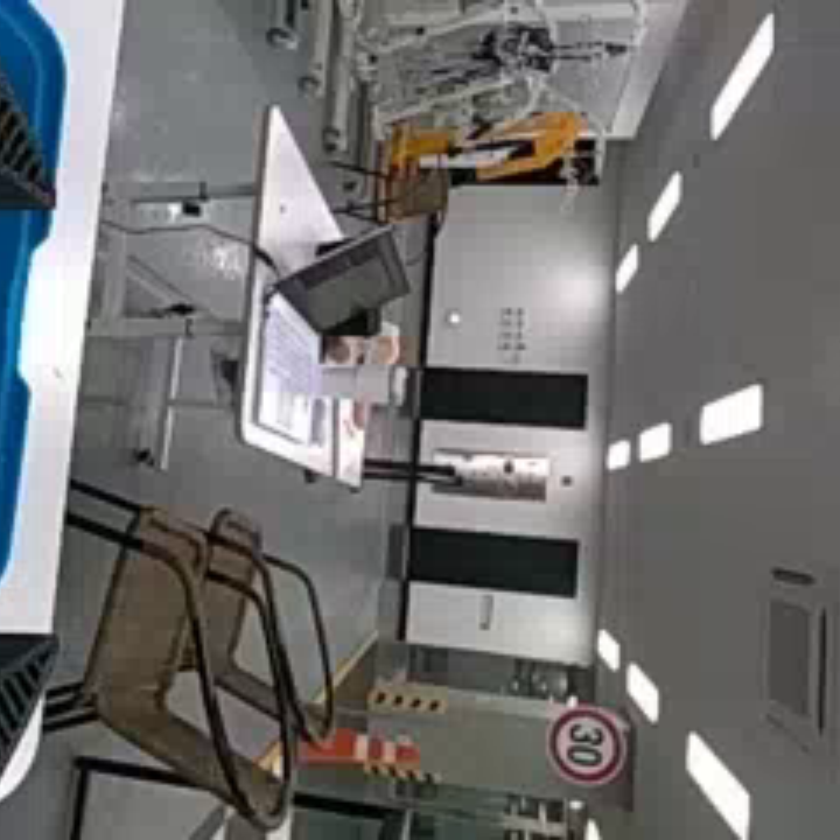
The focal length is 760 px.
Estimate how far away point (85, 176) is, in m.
0.621
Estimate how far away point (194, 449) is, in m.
2.957
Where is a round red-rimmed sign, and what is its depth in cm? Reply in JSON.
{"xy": [586, 733], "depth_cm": 455.0}
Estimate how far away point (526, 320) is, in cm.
842.5
